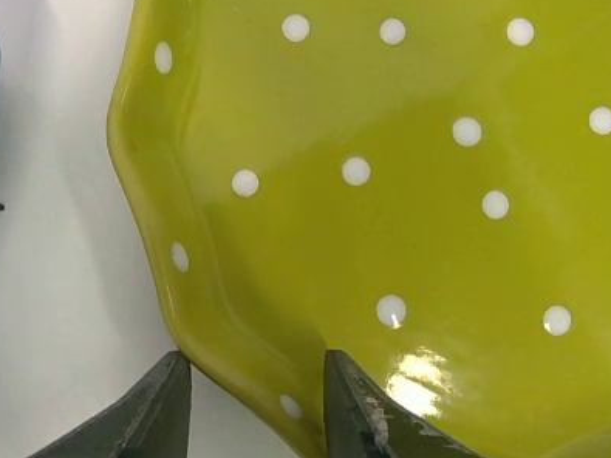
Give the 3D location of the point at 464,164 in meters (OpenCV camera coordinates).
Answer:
(0.040, -0.016, 0.158)

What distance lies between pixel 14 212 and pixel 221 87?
0.062m

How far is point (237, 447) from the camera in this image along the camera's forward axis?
0.146 metres

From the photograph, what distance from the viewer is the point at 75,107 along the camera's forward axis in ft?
0.511

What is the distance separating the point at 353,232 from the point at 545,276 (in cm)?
5.0

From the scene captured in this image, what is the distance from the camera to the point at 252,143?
0.155 meters

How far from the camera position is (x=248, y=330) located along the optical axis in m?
0.147

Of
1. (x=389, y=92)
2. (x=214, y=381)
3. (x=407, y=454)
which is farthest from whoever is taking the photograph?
(x=389, y=92)

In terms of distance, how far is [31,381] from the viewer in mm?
144

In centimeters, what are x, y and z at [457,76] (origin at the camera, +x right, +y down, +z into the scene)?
(3.9, -3.9, 16.1)

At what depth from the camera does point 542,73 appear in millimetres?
164

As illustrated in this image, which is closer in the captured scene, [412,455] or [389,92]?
[412,455]

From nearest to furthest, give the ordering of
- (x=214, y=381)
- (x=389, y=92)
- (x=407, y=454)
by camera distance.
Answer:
(x=407, y=454) → (x=214, y=381) → (x=389, y=92)

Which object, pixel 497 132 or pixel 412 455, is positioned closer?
pixel 412 455

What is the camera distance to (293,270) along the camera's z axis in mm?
150

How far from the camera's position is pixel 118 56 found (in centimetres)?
15.9

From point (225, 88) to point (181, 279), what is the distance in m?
0.050

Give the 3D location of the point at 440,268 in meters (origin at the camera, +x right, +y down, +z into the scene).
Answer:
(0.033, 0.010, 0.153)

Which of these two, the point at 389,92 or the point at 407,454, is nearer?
the point at 407,454

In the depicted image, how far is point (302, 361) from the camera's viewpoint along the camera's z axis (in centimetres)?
14.7

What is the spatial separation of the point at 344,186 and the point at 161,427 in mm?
79

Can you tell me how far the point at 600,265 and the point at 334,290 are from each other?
6.8cm

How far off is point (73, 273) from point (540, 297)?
0.118 m
